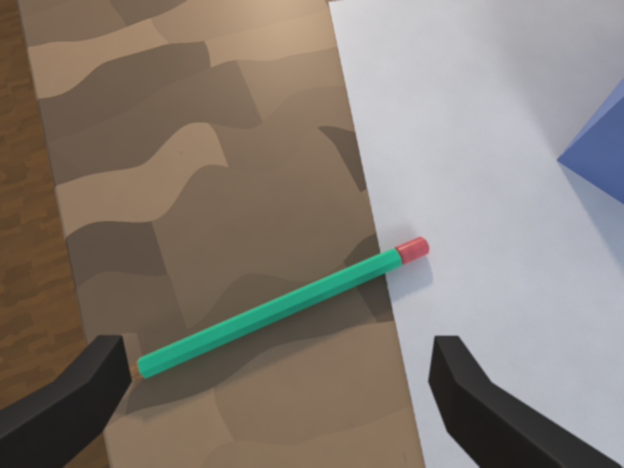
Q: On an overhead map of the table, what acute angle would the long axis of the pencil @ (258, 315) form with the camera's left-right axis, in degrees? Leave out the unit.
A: 24
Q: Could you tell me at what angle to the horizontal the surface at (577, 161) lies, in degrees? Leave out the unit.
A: 90
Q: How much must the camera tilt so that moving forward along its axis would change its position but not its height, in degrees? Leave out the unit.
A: 69
